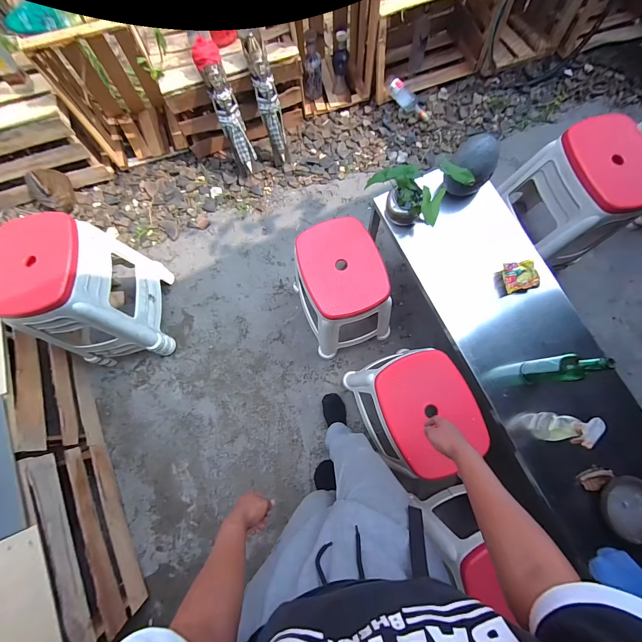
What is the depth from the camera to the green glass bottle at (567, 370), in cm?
83.5
